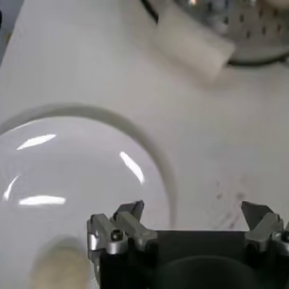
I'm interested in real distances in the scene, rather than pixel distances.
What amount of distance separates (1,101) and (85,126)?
0.132m

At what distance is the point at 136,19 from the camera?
463 millimetres

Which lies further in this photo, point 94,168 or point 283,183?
point 283,183

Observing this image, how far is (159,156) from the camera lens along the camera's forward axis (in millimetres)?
457

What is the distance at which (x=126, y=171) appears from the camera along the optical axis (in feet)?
1.429

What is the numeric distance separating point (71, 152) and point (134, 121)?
0.113m

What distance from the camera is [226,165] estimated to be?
47.3cm

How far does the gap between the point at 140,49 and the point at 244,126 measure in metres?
0.238

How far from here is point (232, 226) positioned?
47.1 cm

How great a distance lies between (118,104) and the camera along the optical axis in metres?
0.452

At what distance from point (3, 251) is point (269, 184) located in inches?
18.34

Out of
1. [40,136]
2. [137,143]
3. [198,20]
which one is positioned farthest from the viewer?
[137,143]

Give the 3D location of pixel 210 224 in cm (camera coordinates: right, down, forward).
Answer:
(12.3, 14.7, 46.6)

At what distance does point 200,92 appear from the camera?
0.472 meters

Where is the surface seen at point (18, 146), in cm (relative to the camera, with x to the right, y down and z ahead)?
(-18.2, 0.3, 40.9)

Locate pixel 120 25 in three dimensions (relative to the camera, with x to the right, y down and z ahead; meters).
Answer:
(-0.039, -0.204, 0.459)

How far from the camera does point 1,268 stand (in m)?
0.416

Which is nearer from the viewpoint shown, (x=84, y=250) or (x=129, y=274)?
(x=129, y=274)

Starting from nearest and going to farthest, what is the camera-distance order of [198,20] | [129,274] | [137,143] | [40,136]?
1. [129,274]
2. [198,20]
3. [40,136]
4. [137,143]

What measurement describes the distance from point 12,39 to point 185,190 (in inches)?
14.64

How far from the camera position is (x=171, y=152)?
0.460m

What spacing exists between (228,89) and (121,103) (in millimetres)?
201

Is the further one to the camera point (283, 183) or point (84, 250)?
point (283, 183)
